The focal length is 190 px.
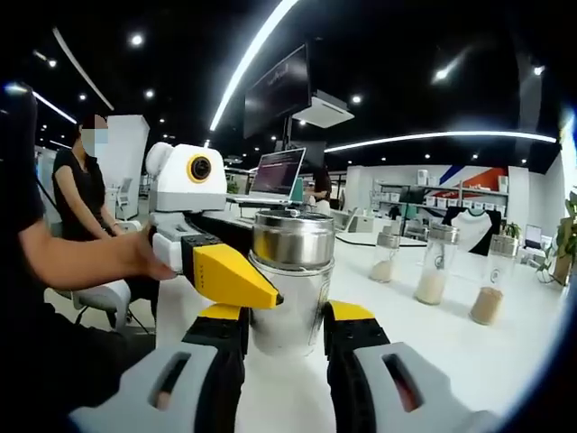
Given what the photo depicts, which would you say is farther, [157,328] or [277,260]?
[157,328]

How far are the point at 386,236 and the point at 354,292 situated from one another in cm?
11.5

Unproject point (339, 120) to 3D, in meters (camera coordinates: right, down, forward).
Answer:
(0.995, -1.807, 3.168)

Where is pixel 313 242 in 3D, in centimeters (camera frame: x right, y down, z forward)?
(1.2, 1.1, 8.3)

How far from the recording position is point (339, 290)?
0.27m

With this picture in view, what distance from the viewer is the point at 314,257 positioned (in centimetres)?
8.3

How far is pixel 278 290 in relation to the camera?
3.19 inches

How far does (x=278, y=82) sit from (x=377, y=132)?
163.14 inches

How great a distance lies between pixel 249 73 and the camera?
2.48 metres

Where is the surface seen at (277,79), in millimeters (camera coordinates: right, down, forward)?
(-46, -666, 755)

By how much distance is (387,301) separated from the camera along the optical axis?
0.23 metres

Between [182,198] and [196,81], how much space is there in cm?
379.3

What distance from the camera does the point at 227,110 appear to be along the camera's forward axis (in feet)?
12.34

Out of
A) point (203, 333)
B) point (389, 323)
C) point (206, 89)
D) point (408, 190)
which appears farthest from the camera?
point (408, 190)

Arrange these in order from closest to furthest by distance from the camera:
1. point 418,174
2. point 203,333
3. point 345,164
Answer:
point 203,333 < point 418,174 < point 345,164

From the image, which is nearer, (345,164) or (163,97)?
(163,97)

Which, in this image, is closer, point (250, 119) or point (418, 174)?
point (250, 119)

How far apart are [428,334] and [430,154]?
18.544 feet

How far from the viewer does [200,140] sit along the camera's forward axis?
5.37m

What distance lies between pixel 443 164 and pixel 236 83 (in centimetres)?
516.0

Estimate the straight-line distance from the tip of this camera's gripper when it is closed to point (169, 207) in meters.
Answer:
0.13

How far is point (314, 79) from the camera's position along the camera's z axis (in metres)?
2.54

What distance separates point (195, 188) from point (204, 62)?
3321 mm

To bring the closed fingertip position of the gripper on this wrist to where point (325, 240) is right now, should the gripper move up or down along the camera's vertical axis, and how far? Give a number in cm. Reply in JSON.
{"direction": "up", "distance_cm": 4.4}

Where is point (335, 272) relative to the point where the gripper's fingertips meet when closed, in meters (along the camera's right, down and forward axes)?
(0.084, 0.054, 0.220)

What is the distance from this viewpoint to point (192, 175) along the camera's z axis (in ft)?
0.50

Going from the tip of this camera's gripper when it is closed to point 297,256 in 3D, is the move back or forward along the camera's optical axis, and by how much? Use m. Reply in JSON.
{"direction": "back", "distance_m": 0.046}
